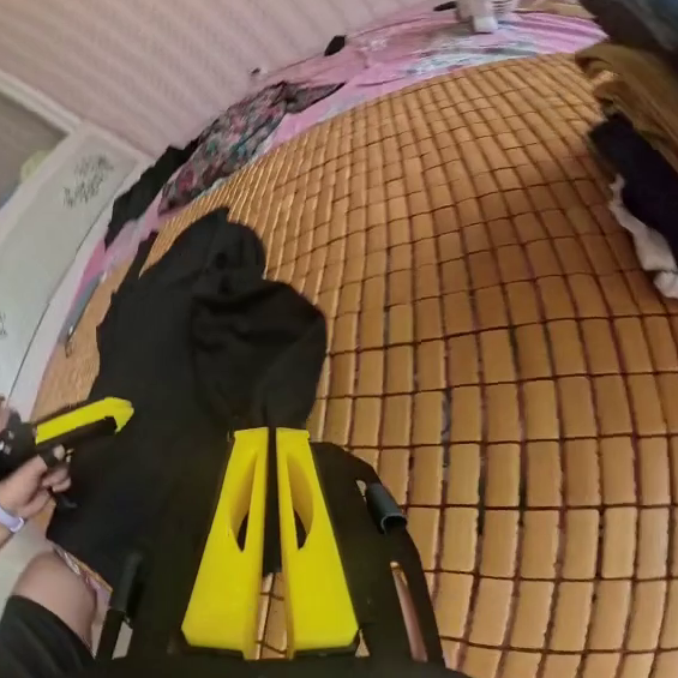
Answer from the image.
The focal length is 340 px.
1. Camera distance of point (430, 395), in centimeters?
21.4
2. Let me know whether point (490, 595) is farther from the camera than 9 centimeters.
yes
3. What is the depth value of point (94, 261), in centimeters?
116.0
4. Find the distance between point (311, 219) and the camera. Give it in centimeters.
40.1
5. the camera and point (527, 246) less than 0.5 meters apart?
yes
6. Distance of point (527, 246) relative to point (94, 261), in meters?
1.475
